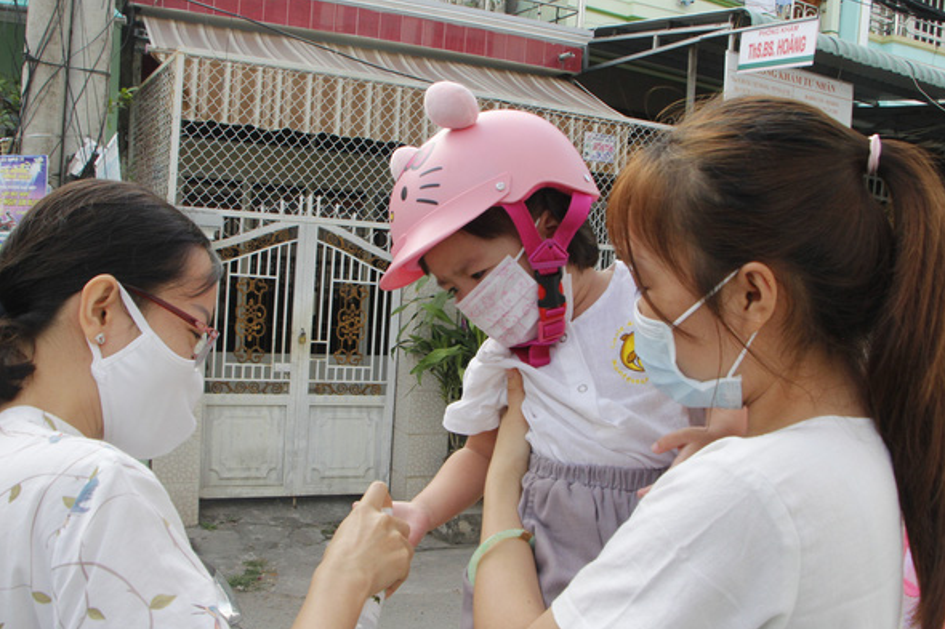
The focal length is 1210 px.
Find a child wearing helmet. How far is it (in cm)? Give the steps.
Position in the image: (530, 327)
Edges: (463, 87), (583, 562)
Apparent size = √((583 − 463)² + (562 − 87)²) = 490 px
Real size ≈ 51.7 cm
Depth = focal length × real size ÷ apparent size = 1210 × 51.7 ÷ 490 = 127.7 cm
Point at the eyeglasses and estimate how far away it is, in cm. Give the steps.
Position in the image: (189, 320)
Edges: (122, 285), (212, 346)
Apparent size = √((212 − 122)² + (346 − 285)²) = 109 px
Real size ≈ 11.8 cm
Depth = focal length × real size ÷ apparent size = 1210 × 11.8 ÷ 109 = 131.0 cm
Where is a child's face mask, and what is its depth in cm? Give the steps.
Position in the image: (505, 304)
Edges: (502, 261), (506, 346)
Apparent size = √((506 − 502)² + (346 − 261)²) = 85 px
Real size ≈ 9.0 cm
Depth = focal length × real size ÷ apparent size = 1210 × 9.0 ÷ 85 = 128.1 cm
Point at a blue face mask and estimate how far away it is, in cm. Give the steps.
Position in the image: (667, 362)
Edges: (635, 314), (735, 408)
Apparent size = √((735 − 635)² + (408 − 314)²) = 137 px
Real size ≈ 11.9 cm
Depth = focal length × real size ÷ apparent size = 1210 × 11.9 ÷ 137 = 105.1 cm
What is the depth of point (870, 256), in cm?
96.4
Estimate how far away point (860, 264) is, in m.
0.96
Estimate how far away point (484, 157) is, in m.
1.27
